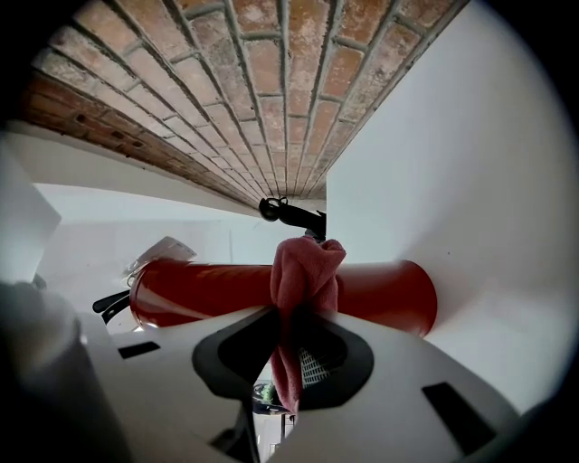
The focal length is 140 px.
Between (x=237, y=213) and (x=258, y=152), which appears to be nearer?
(x=258, y=152)

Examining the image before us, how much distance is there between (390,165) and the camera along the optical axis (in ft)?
0.628

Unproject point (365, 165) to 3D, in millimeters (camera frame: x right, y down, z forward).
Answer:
(188, -171, 271)

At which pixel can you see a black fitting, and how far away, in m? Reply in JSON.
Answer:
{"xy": [291, 213], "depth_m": 0.999}

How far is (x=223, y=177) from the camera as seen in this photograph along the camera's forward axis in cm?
66.5

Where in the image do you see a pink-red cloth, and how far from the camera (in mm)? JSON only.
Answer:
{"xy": [306, 276], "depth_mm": 102}

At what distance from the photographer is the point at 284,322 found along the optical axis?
0.321 ft

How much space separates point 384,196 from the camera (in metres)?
0.218

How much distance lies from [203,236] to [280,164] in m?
2.897

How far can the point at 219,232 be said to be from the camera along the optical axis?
2.751 metres

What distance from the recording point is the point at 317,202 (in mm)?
1434

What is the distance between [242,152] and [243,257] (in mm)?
2546

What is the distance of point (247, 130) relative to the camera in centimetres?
29.9

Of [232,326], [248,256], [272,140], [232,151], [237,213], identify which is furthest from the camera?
[248,256]

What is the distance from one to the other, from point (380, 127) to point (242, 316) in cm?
36.4

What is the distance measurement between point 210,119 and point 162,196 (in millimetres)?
382

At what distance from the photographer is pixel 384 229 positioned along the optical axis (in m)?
0.226

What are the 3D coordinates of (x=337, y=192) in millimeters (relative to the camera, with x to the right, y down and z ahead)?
(192, -170, 465)

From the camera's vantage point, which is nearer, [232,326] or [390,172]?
[232,326]
